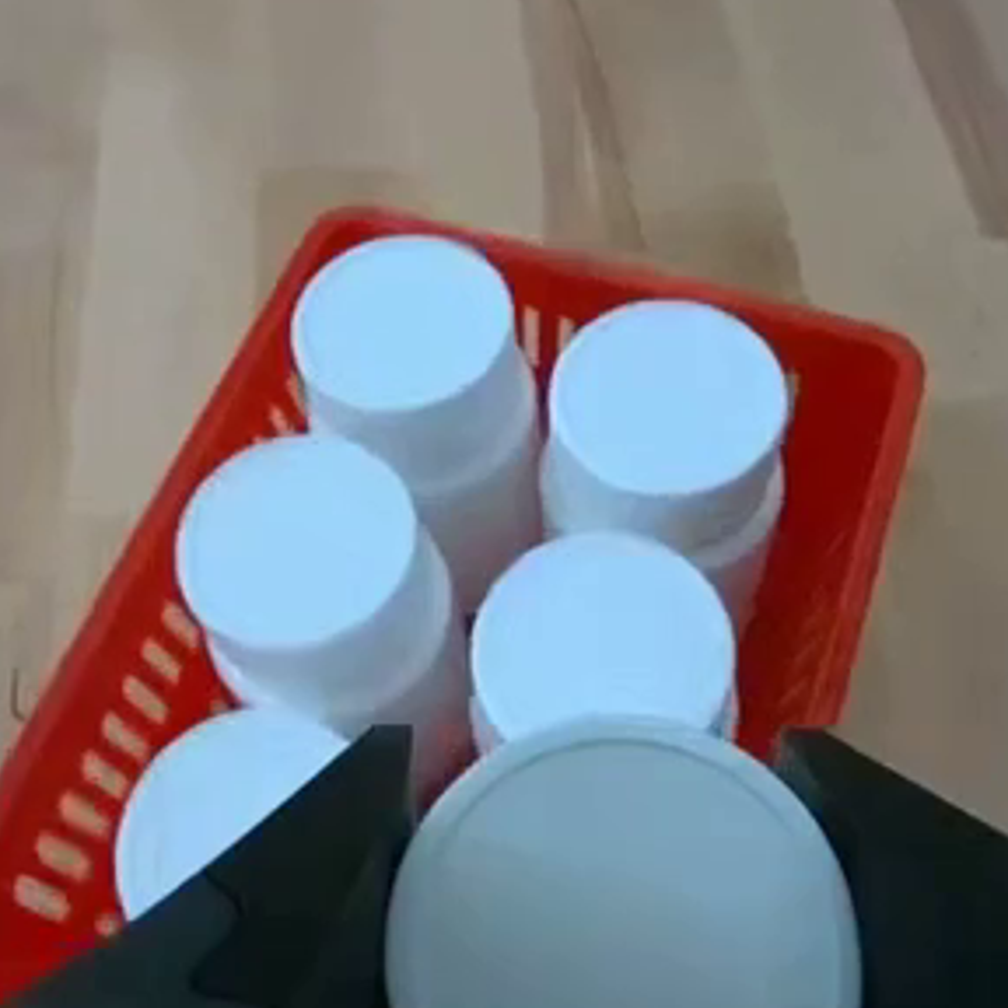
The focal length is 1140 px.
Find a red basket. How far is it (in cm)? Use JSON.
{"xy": [22, 908], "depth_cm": 16.9}
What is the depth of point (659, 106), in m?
0.297
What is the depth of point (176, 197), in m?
0.296
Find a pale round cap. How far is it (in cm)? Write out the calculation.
Pixel: (621, 932)
Endpoints: (390, 960), (859, 960)
Apparent size = 859 - 390 = 469 px
Actual size ≈ 3.4 cm
Distance from the camera = focal length × actual size / apparent size = 1140 × 3.4 / 469 = 8.3 cm
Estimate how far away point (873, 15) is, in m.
0.305
